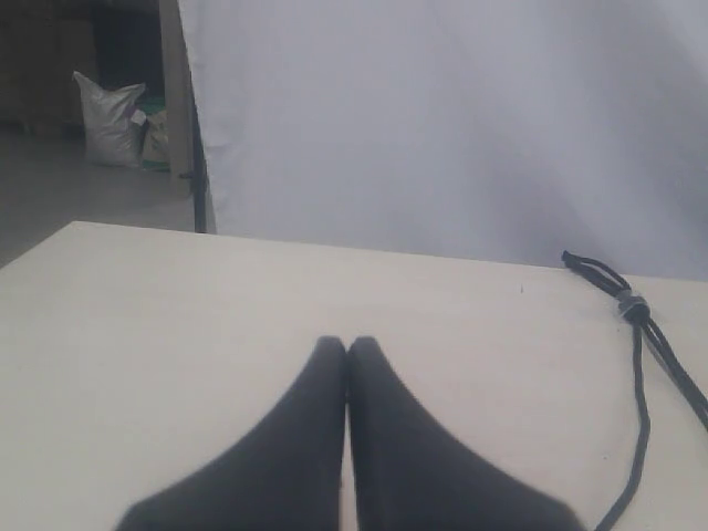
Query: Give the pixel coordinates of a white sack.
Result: (106,116)
